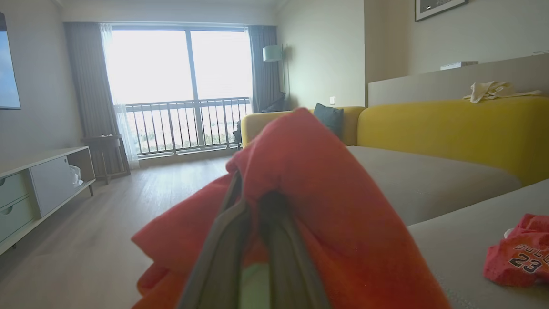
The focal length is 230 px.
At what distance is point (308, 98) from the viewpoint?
122.95 inches

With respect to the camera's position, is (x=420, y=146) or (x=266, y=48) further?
(x=266, y=48)

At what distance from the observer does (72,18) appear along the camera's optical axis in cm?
261.8

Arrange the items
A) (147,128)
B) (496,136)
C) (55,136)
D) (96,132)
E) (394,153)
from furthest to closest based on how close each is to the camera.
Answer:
(147,128) → (96,132) → (55,136) → (394,153) → (496,136)

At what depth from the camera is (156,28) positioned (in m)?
3.164

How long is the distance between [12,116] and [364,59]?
291.1 centimetres

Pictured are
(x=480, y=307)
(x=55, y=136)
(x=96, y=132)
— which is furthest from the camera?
(x=96, y=132)

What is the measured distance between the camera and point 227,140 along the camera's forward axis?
3748 millimetres

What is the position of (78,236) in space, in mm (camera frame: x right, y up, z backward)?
(-1225, -518, -1381)

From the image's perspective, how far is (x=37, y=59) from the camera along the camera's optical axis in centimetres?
194.1

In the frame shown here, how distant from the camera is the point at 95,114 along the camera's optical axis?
277.3 centimetres

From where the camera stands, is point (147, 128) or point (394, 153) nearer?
point (394, 153)

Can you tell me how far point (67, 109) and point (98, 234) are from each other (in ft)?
6.127

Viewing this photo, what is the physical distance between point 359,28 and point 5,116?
2.948 meters

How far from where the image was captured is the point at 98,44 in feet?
8.928

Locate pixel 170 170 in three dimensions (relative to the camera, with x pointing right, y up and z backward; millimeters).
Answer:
(-1320, -205, -2921)

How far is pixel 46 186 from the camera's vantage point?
133.8 cm

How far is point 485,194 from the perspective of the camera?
0.924 metres

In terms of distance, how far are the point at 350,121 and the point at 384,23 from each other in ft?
3.520

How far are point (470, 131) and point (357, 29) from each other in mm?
1480

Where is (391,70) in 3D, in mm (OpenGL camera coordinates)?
(1104, 789, -2237)

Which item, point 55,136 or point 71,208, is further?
point 55,136

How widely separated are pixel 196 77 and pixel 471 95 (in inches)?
127.69
